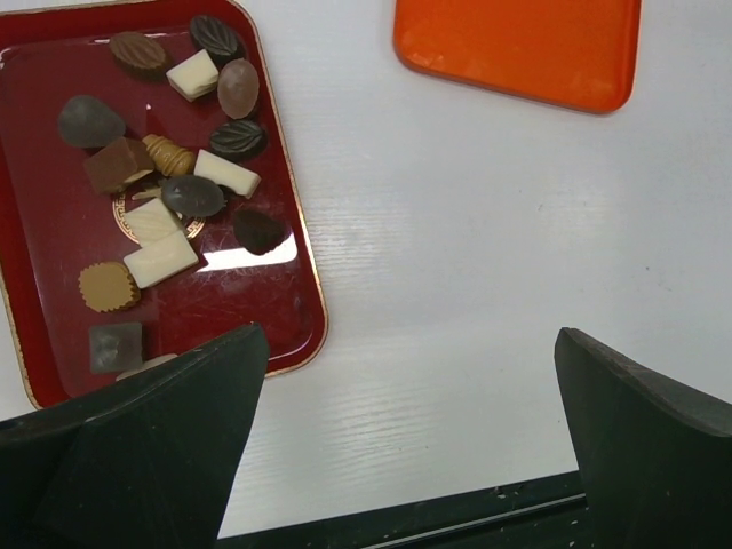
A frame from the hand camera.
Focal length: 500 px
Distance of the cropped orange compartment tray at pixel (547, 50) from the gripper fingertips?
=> Close to 12.0 inches.
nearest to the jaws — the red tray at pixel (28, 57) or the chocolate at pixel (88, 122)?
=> The nearer one: the chocolate.
